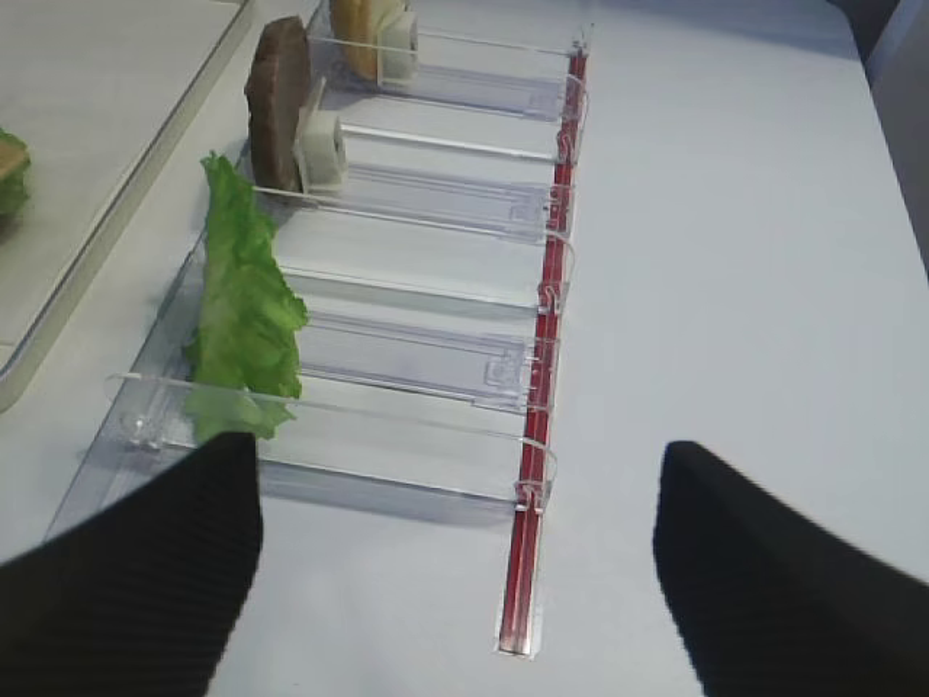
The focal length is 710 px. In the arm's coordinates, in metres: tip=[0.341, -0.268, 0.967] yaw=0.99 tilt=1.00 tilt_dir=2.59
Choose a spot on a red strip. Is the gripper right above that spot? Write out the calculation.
Red strip: at (545, 363)
Where the gripper would land: (477, 664)
Error right in the image ≈ 0.033 m
Error up in the image ≈ 0.134 m
Image right, in the arm's axes = (cos(yaw), sin(yaw)) = (cos(0.99), sin(0.99)) = (0.549, 0.836)
Image up, in the arm's axes = (-sin(yaw), cos(yaw)) = (-0.836, 0.549)
Move = error right × image right + error up × image up = 0.033 × (0.549, 0.836) + 0.134 × (-0.836, 0.549) = (-0.094, 0.101) m
Goal = tip + move = (0.341, -0.268) + (-0.094, 0.101) = (0.247, -0.167) m
Length of the move = √((-0.094)² + 0.101²) = 0.138 m
Lined up (within 0.02 m)? 0.138 ≥ 0.02, so no
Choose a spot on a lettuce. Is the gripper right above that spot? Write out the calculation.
Lettuce: at (246, 307)
Where the gripper would land: (477, 664)
Error right in the image ≈ -0.086 m
Error up in the image ≈ 0.109 m
Image right, in the arm's axes = (cos(yaw), sin(yaw)) = (cos(0.99), sin(0.99)) = (0.549, 0.836)
Image up, in the arm's axes = (-sin(yaw), cos(yaw)) = (-0.836, 0.549)
Move = error right × image right + error up × image up = -0.086 × (0.549, 0.836) + 0.109 × (-0.836, 0.549) = (-0.138, -0.012) m
Goal = tip + move = (0.341, -0.268) + (-0.138, -0.012) = (0.203, -0.280) m
Length of the move = √((-0.138)² + (-0.012)²) = 0.139 m
Lined up (within 0.02 m)? 0.139 ≥ 0.02, so no
